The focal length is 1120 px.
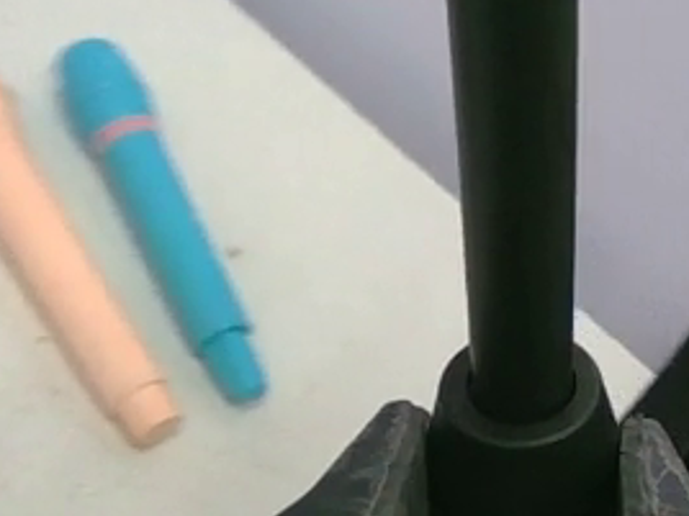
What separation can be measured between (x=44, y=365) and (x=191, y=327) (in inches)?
2.91

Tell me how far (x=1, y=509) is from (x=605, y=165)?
0.458 metres

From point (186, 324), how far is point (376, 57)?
0.315 m

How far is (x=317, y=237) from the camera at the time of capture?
2.365 ft

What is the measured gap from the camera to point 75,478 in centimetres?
55.2

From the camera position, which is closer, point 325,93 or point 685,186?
point 685,186

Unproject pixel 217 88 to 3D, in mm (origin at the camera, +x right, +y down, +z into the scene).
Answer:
(-78, -111, 768)

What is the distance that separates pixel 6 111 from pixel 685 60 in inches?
16.15

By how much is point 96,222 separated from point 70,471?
0.158 metres

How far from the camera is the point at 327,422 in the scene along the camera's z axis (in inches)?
24.90

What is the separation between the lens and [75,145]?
0.684 metres

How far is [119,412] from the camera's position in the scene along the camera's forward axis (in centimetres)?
56.6

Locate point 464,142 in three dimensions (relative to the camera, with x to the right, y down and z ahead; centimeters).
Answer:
(1.2, -1.1, 10.6)

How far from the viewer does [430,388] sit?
678 mm

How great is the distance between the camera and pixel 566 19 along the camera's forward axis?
0.096 m

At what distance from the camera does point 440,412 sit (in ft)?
0.421

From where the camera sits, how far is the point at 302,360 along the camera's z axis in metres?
0.651

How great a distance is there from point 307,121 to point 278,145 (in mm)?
39

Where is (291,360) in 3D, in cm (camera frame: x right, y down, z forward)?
(-2.7, 5.9, 64.9)

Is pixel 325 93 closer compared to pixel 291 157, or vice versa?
pixel 291 157
